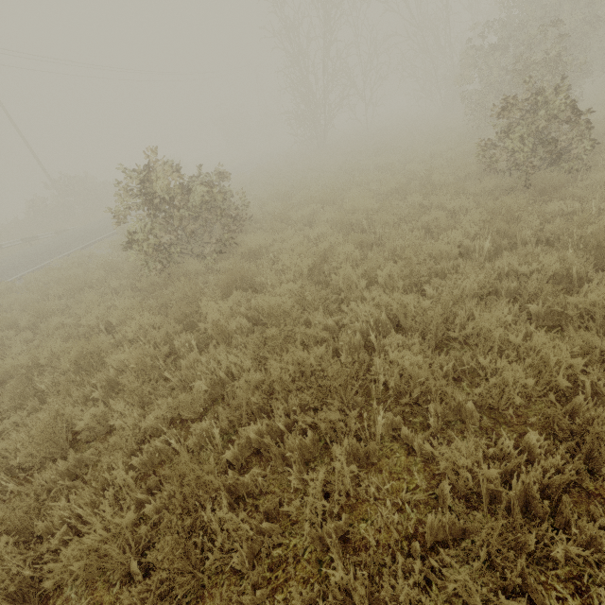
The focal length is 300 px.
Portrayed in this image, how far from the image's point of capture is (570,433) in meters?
2.52

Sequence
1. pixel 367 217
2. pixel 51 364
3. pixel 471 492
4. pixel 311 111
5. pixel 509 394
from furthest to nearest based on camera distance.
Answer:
pixel 311 111 → pixel 367 217 → pixel 51 364 → pixel 509 394 → pixel 471 492

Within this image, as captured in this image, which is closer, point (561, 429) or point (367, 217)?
point (561, 429)

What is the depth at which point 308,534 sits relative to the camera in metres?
2.28

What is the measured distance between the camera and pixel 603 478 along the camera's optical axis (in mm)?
2303

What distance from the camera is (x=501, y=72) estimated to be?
1181 cm

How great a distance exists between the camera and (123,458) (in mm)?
3230

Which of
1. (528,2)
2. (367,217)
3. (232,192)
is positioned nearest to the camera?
(367,217)

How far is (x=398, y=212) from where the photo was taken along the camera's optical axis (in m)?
7.47

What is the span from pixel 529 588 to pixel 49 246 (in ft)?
68.3

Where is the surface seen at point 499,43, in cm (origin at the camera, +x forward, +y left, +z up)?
(1144, -745, 978)

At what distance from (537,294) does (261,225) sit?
7771mm

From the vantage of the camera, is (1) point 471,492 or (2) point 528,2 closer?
(1) point 471,492

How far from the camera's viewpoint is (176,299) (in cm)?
607

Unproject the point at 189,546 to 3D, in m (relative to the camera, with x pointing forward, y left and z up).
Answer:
(2.25, 0.84, -1.82)

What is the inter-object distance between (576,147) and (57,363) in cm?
1097

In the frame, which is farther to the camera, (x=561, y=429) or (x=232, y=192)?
(x=232, y=192)

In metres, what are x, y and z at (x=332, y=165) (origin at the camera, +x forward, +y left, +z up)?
(15.13, -1.49, 6.83)

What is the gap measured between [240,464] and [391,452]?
1.53 metres

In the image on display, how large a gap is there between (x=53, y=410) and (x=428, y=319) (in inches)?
202

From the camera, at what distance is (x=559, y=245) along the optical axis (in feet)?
15.4

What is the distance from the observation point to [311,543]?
95.0 inches

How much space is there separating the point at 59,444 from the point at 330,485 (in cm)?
341
